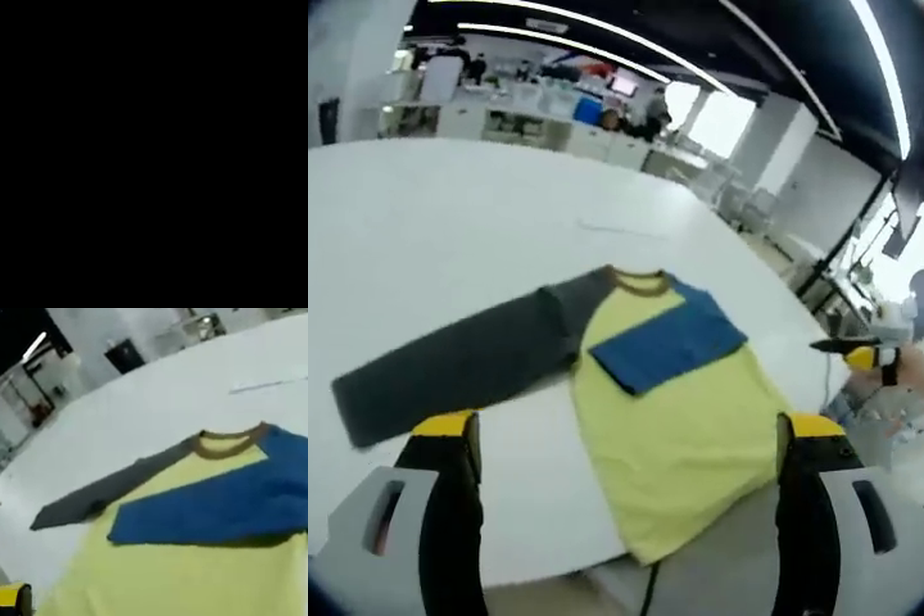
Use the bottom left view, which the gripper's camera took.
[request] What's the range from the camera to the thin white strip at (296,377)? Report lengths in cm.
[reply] 45.5 cm
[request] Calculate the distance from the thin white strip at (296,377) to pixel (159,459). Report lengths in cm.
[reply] 32.5 cm
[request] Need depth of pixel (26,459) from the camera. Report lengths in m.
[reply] 1.348 m
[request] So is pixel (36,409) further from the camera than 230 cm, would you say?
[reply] yep
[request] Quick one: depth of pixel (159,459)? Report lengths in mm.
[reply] 498 mm
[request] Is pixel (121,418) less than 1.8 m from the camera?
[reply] yep
